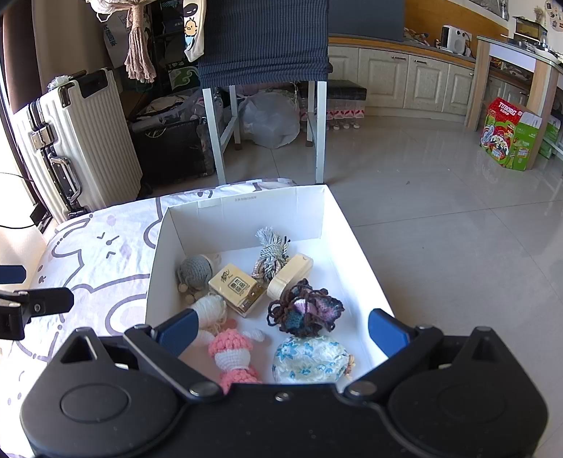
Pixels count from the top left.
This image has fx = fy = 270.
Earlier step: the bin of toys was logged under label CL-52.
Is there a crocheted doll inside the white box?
Yes, a crocheted doll is lying in the white box.
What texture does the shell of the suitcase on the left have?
Ribbed, with parallel ridges
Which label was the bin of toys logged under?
The bin of toys was logged under label CL-52.
Less than 1200 millimetres between the lens and the white suitcase seen at (77, 145)?
Yes.
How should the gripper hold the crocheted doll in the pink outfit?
Gently, around its soft body
camera to the spot at (268, 247) distance pls
442 millimetres.
